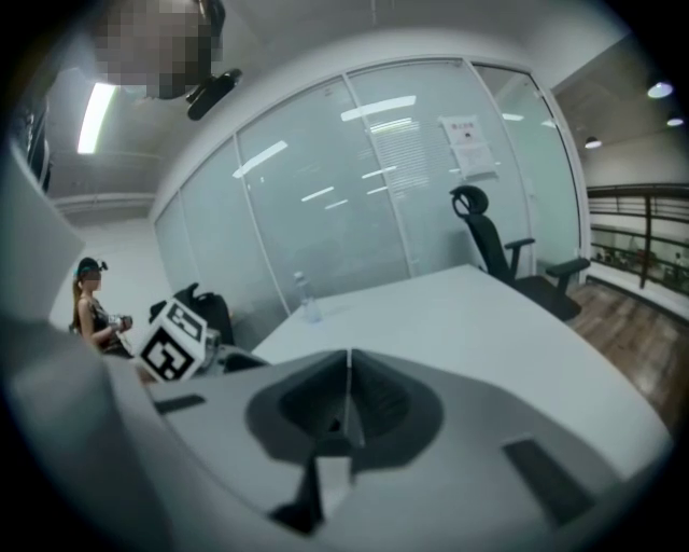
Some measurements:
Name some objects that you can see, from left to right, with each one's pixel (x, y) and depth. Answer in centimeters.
clear plastic bottle: [311, 312], 68.9 cm
white paper sign: [473, 159], 81.7 cm

